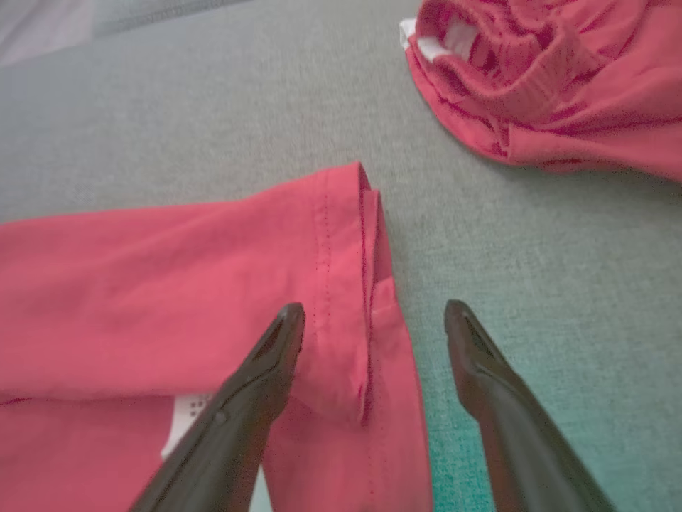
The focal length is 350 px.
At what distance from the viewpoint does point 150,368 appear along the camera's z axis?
0.117 meters

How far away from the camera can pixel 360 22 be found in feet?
0.817

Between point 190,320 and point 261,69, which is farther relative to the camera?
point 261,69

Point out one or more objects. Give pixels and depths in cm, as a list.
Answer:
- garment [126,285]: 13.9 cm

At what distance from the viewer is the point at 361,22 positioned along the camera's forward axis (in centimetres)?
24.9

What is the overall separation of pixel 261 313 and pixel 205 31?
0.255m

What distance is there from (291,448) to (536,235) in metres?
0.122

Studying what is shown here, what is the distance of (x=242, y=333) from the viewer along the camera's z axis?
11.5 centimetres

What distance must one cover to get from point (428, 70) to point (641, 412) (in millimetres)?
184

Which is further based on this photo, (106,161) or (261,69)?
(261,69)

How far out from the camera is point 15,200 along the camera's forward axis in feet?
0.636

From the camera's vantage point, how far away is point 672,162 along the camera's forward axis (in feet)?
0.407

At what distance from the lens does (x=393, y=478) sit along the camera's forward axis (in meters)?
0.094

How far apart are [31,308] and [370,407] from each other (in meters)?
0.141

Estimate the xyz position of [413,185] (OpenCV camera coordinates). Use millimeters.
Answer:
(33, -32, 159)

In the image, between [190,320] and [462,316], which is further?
[190,320]

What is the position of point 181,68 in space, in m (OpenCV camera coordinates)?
(-0.103, -0.121, 0.242)

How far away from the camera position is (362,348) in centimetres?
11.0
